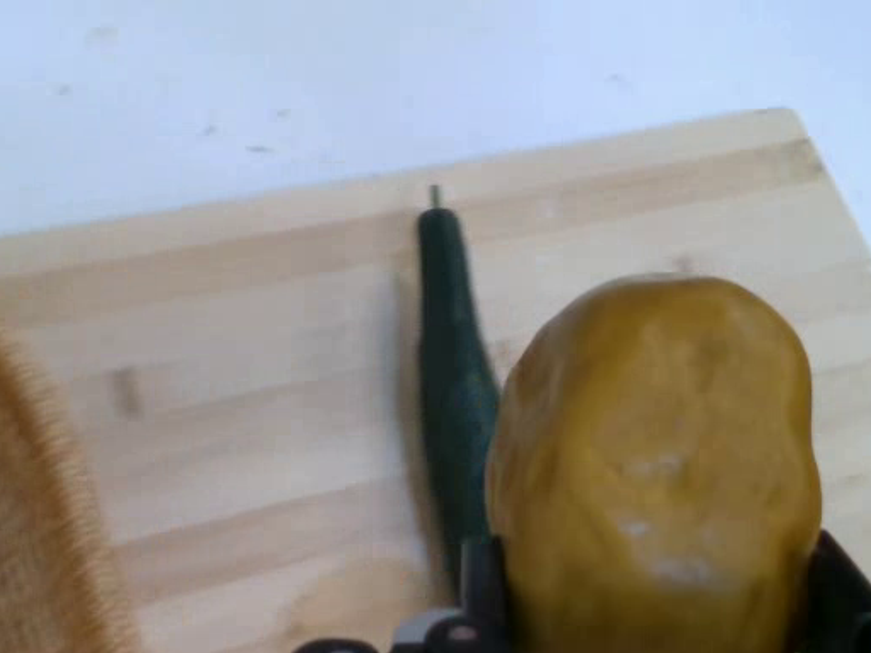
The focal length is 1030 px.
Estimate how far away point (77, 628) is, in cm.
30.9
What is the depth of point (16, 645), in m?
0.337
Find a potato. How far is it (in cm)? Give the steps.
Pixel: (657, 500)
Opposite edges: (504, 549), (820, 505)
Size in the image = √((820 − 504)² + (549 − 505)²) = 319 px
Actual size ≈ 5.2 cm
Depth = focal length × actual size ÷ size in the image = 1030 × 5.2 ÷ 319 = 16.8 cm
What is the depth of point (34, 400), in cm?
31.5
